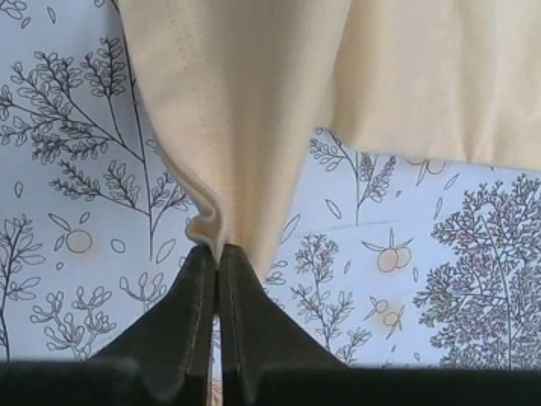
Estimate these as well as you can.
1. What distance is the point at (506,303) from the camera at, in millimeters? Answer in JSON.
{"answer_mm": 279}
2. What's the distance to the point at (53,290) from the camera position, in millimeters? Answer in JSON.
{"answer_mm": 211}
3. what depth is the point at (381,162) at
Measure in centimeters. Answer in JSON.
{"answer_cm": 22.8}
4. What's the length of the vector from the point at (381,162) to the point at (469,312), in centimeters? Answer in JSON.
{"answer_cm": 9.2}
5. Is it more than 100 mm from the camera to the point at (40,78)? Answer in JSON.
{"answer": true}
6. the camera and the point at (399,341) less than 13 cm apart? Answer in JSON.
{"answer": false}
